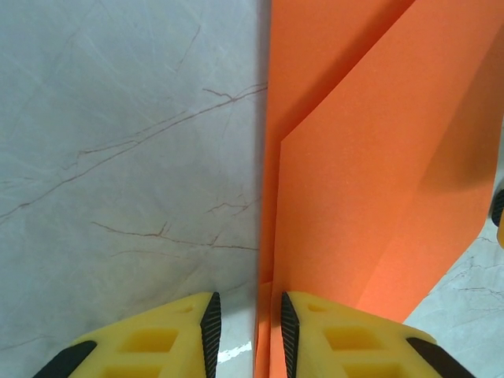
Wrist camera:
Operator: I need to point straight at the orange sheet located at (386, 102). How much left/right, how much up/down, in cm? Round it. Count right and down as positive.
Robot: (4, -6)
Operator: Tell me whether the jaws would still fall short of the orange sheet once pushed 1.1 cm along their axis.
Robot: yes
